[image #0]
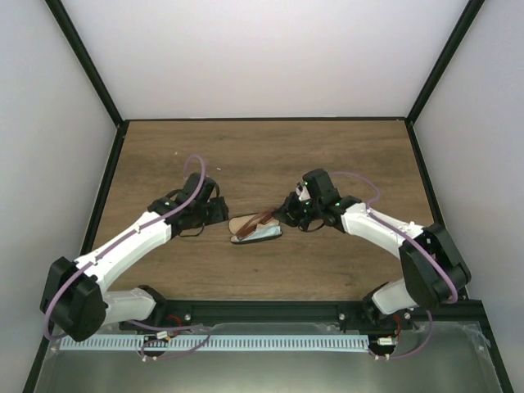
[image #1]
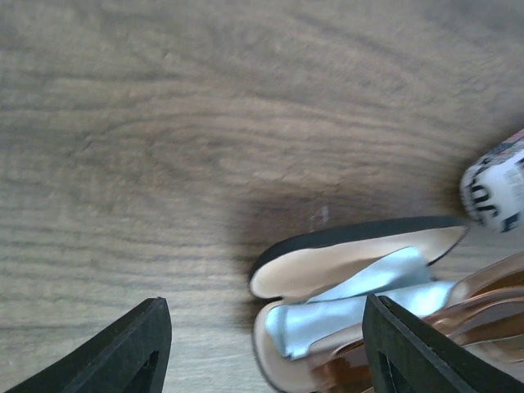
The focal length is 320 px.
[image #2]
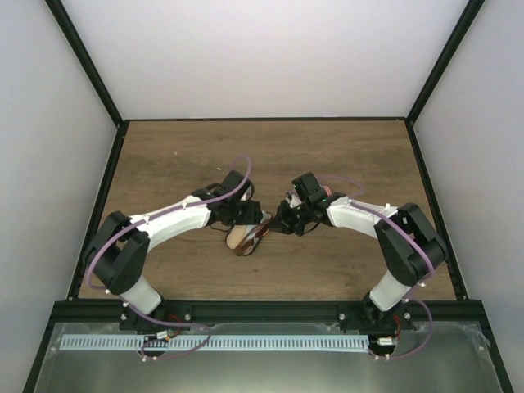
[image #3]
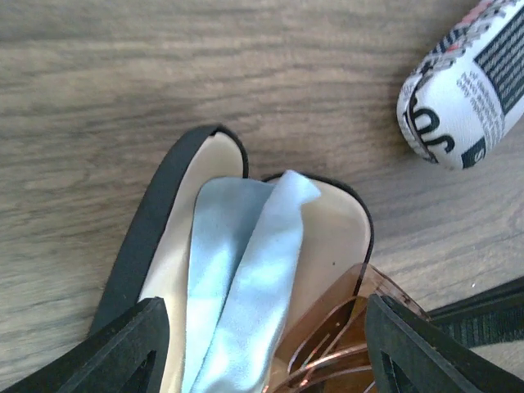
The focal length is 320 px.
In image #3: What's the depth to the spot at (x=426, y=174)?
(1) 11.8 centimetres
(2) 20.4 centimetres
2
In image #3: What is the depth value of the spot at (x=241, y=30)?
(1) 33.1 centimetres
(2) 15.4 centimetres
2
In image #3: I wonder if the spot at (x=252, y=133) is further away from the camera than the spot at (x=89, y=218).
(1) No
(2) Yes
2
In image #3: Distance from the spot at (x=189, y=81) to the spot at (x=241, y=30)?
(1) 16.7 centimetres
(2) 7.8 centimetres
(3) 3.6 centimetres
3
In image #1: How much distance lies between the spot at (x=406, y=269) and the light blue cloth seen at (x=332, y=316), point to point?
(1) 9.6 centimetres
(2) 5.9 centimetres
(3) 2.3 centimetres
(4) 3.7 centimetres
2
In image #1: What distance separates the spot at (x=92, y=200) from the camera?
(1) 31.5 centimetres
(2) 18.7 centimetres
2
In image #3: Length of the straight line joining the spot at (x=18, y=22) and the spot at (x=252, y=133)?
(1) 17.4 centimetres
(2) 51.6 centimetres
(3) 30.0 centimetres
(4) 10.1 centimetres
4
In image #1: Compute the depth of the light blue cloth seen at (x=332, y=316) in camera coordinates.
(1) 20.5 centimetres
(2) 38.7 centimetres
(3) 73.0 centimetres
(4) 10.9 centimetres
1
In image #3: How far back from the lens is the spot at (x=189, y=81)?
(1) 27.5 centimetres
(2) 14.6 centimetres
2
